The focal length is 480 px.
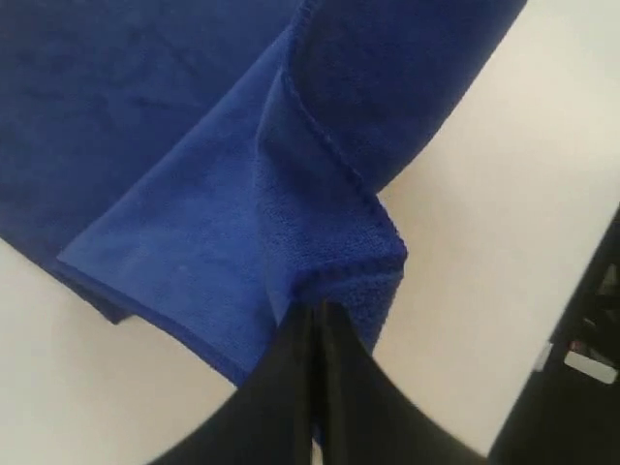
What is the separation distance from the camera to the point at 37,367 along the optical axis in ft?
0.90

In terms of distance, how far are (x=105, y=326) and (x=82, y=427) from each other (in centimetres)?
5.5

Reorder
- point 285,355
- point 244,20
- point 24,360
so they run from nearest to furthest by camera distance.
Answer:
point 285,355 < point 24,360 < point 244,20

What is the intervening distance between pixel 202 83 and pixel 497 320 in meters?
0.26

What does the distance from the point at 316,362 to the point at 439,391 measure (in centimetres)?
25.1

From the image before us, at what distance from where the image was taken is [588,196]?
38.1 cm

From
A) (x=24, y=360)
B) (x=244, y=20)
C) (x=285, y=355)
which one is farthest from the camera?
(x=244, y=20)

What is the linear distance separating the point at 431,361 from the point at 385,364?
0.106ft

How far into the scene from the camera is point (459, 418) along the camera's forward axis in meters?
0.31

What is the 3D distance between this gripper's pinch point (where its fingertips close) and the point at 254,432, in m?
0.05

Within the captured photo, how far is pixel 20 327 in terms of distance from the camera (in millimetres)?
277

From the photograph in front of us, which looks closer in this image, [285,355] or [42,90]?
[285,355]

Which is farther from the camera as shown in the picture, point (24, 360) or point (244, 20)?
point (244, 20)

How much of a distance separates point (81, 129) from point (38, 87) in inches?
1.49

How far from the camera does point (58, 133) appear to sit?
0.30 meters

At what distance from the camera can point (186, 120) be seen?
318 millimetres

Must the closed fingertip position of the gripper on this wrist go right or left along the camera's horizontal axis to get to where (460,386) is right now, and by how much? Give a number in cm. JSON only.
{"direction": "right", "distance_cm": 9.9}

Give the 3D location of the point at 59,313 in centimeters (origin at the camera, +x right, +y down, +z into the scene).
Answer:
(-14.6, 6.0, 28.2)

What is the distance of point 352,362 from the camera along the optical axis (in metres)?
0.09

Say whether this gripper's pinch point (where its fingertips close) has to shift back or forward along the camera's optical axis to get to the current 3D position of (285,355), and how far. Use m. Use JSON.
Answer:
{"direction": "back", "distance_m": 0.030}

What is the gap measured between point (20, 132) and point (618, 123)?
0.45m

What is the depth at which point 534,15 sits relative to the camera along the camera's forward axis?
0.43 m

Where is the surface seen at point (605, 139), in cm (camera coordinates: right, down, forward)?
(24.7, -6.0, 40.1)

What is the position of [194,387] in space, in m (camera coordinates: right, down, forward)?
(-0.067, 0.105, 0.284)

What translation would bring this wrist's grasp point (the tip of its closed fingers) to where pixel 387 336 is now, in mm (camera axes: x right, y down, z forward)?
(51, 52, 198)

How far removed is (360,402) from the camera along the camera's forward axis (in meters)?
0.07
